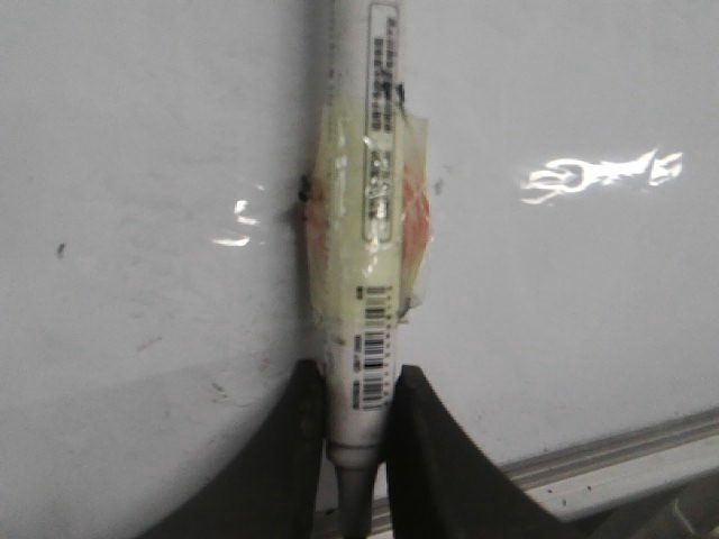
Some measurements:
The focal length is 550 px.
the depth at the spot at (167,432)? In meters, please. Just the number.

0.123

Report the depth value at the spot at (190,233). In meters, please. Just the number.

0.120

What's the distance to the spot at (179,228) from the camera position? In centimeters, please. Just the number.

11.9

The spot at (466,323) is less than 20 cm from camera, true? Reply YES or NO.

YES.

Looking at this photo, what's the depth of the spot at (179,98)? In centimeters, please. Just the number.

11.7

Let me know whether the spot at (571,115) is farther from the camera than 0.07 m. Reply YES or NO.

YES.

